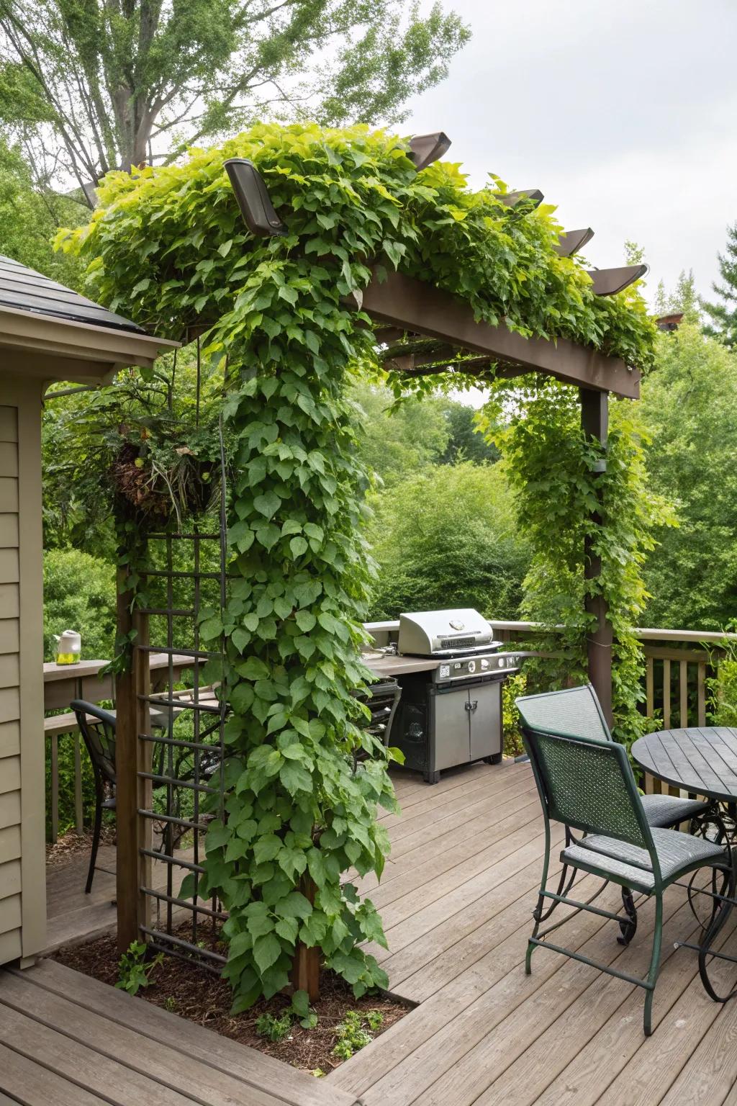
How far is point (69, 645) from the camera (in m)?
4.109
